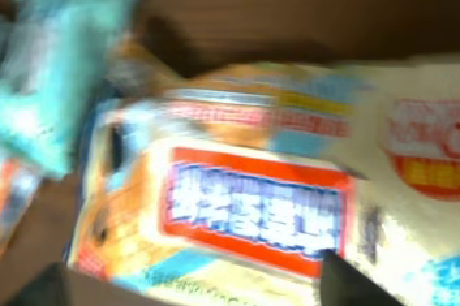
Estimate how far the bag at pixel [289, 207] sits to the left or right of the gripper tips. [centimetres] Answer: It's 4.0 cm right.
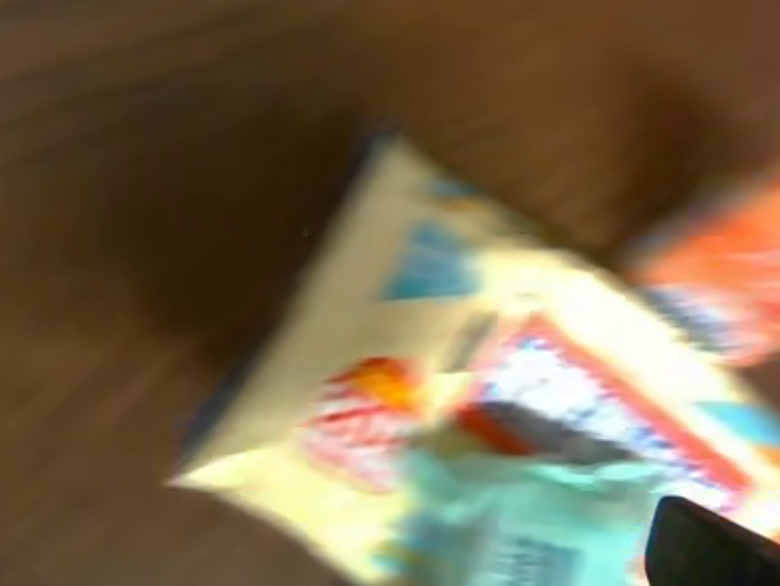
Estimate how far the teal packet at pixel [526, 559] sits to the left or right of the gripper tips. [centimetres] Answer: It's 6.8 cm right.
